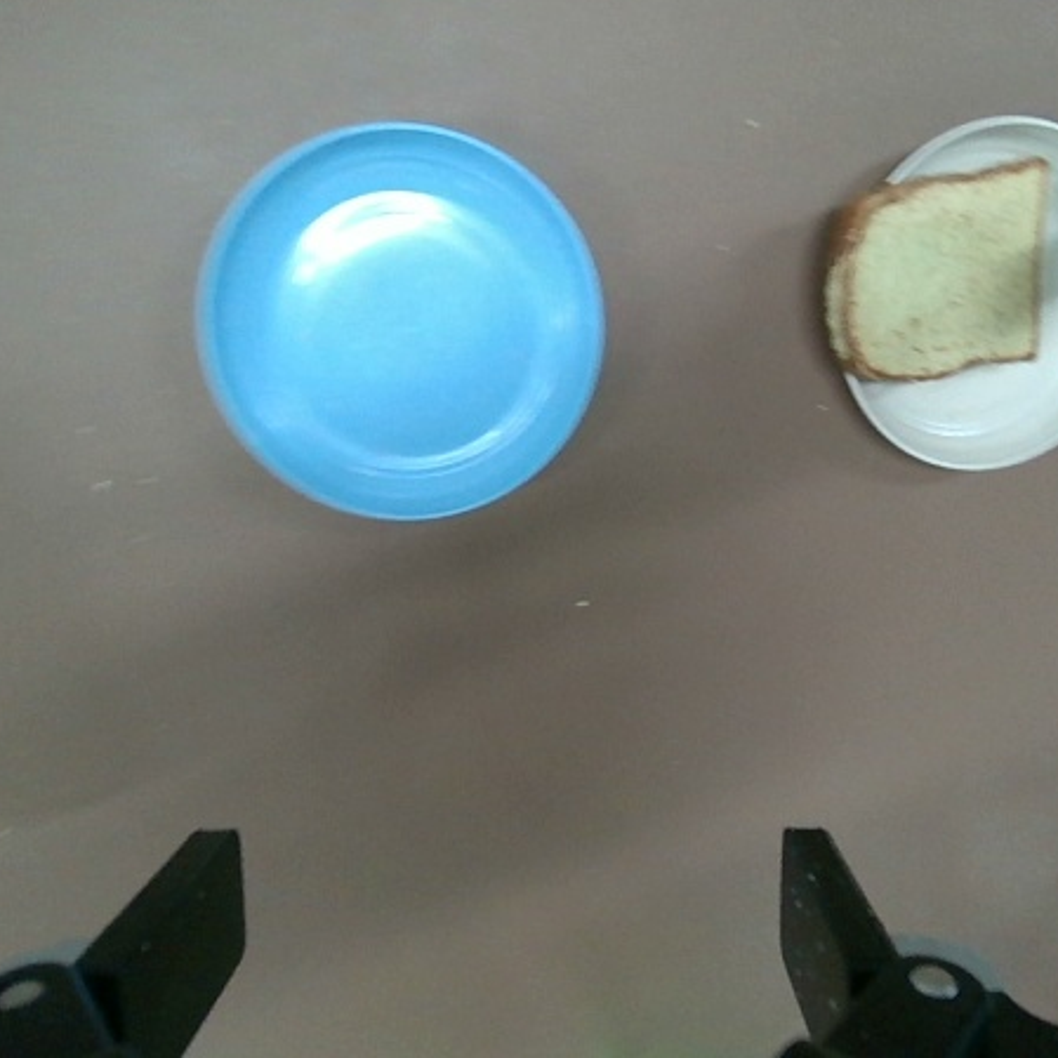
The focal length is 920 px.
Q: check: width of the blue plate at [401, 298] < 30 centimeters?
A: Yep
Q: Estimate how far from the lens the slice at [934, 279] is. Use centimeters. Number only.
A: 49.6
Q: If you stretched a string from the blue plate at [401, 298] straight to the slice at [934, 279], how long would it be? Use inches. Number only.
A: 11.3
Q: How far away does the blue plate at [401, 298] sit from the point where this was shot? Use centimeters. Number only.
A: 47.5
